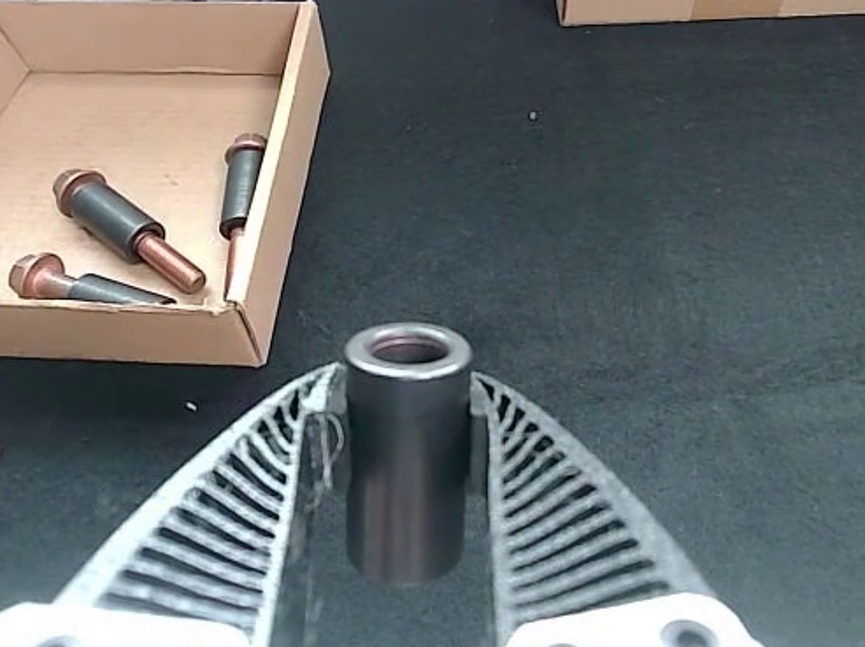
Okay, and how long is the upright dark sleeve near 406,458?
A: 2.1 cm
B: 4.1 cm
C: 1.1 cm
B
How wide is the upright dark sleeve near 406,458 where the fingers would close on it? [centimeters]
1.9 cm
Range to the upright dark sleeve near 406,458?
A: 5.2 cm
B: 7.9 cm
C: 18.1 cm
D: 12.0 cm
D
